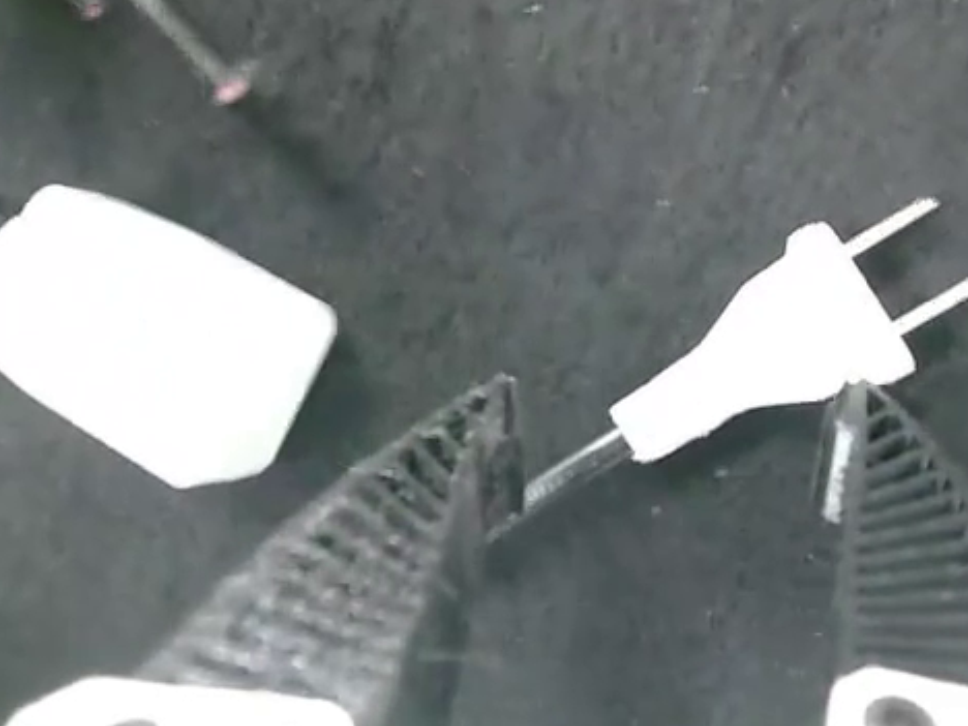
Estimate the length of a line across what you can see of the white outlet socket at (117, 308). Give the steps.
Physical size ~ 3.3 cm
Edges: (59, 414), (167, 220)
Apparent size = sqrt((167 - 59)**2 + (414 - 220)**2) = 222 px
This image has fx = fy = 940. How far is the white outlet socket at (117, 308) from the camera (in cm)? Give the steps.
Depth = focal length * physical size / apparent size = 940 * 3.3 / 222 = 14.0 cm
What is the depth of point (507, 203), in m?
0.149
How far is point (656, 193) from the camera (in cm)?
14.5
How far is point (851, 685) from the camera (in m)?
0.077
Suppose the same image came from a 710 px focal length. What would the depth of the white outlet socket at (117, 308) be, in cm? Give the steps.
Depth = focal length * physical size / apparent size = 710 * 3.3 / 222 = 10.6 cm
